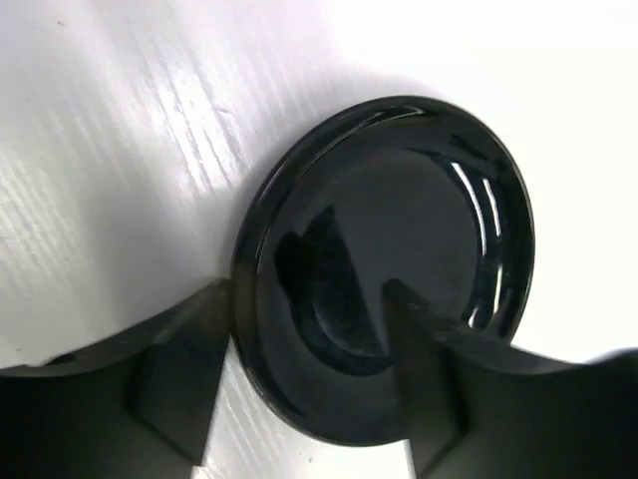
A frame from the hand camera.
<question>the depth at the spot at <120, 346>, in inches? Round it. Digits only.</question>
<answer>3</answer>
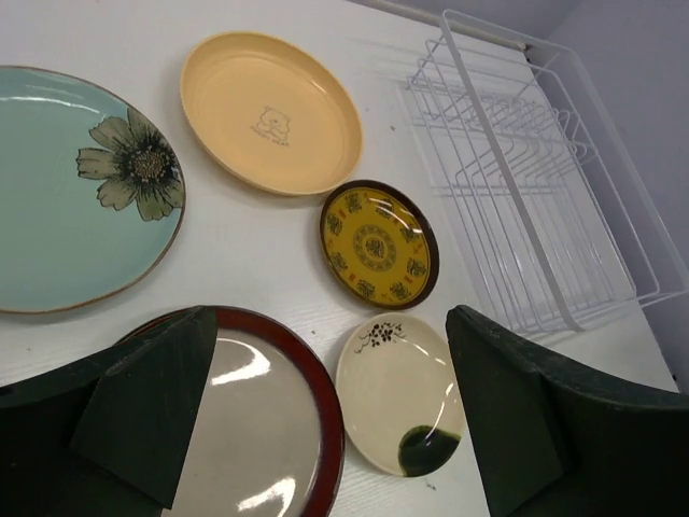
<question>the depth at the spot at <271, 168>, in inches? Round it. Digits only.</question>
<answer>17</answer>
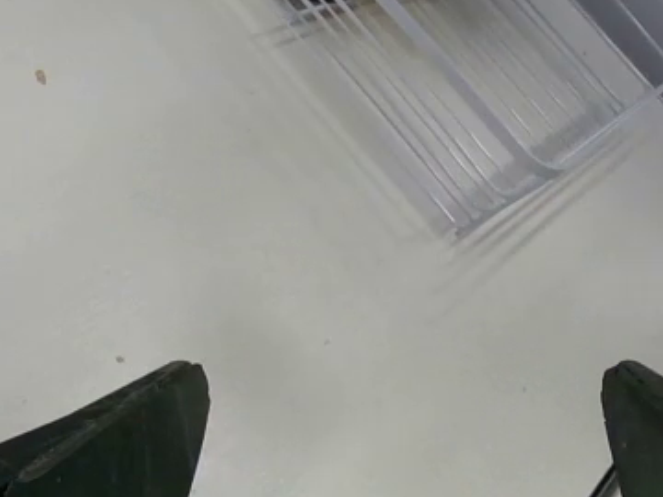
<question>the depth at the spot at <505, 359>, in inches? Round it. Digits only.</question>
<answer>18</answer>
